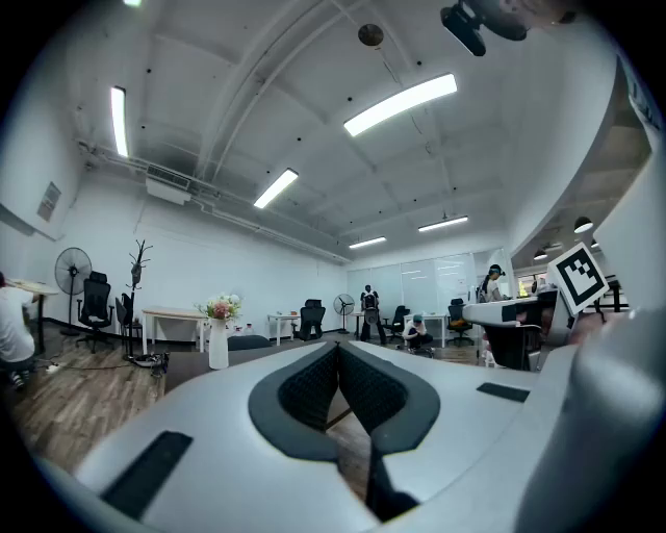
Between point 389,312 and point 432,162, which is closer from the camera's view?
point 432,162

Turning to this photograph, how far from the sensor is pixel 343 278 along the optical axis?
19.960 ft

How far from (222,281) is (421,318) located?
4.191 metres

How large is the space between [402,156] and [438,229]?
9.151 feet

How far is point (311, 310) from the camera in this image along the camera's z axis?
275.5 cm

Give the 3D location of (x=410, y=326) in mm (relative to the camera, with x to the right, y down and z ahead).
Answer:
(1572, 1270, 2915)

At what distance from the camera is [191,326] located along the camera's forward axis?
2.286 meters

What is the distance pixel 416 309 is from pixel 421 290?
0.565m

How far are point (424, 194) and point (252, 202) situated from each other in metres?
3.898

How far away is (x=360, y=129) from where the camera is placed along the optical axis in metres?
1.329

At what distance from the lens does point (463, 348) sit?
2.479 metres

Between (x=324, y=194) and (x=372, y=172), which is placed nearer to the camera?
(x=372, y=172)

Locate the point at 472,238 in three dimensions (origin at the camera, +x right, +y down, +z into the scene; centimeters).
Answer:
(390.4, -72.1, 353.5)

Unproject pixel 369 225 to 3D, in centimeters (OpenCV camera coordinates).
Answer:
(108.8, -118.2, 458.8)

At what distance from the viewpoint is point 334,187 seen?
11.225ft

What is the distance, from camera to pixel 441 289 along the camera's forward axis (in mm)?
3836

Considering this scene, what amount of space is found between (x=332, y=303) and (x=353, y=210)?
3.105m

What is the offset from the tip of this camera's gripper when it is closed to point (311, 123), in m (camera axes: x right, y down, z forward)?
(-0.338, -2.168, 1.760)

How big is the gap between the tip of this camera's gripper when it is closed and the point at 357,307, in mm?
5535

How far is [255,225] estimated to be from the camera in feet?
10.316

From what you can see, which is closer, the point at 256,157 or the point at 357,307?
the point at 256,157

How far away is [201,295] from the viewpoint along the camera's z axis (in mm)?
2517

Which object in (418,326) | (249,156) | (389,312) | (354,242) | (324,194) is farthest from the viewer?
(354,242)

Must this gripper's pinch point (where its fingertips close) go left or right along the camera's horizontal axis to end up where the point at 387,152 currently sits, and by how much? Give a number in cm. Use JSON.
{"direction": "right", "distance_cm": 97.5}

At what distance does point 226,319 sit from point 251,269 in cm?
320.3

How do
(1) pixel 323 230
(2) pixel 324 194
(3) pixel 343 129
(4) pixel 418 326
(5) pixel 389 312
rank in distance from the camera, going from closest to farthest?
(3) pixel 343 129 < (4) pixel 418 326 < (2) pixel 324 194 < (5) pixel 389 312 < (1) pixel 323 230

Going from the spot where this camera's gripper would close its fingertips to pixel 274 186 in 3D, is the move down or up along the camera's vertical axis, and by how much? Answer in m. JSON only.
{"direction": "up", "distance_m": 1.238}
